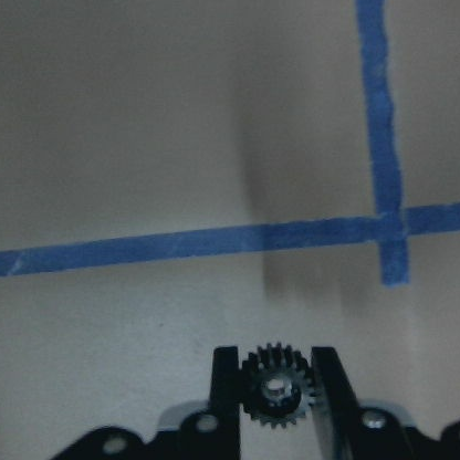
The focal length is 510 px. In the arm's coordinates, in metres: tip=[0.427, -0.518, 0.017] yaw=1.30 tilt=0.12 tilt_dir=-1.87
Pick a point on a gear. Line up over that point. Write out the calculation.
Gear: pixel (278, 385)
Where the gripper would land: (274, 379)
Gap right in the picture ~ 0.001 m
Gap up in the picture ~ -0.006 m
Picture right, in the arm's axes = (cos(yaw), sin(yaw)) = (cos(1.30), sin(1.30)) = (0.267, 0.964)
Picture up, in the arm's axes = (-sin(yaw), cos(yaw)) = (-0.964, 0.267)
Move = gap right * picture right + gap up * picture up = 0.001 * (0.267, 0.964) + (-0.006) * (-0.964, 0.267) = (0.006, -0.001) m
Goal = tip + move = (0.427, -0.518) + (0.006, -0.001) = (0.433, -0.519) m
Length of the move = sqrt(0.006**2 + (-0.001)**2) = 0.006 m
Lined up before the move (within 0.02 m)? 0.006 < 0.02, so yes
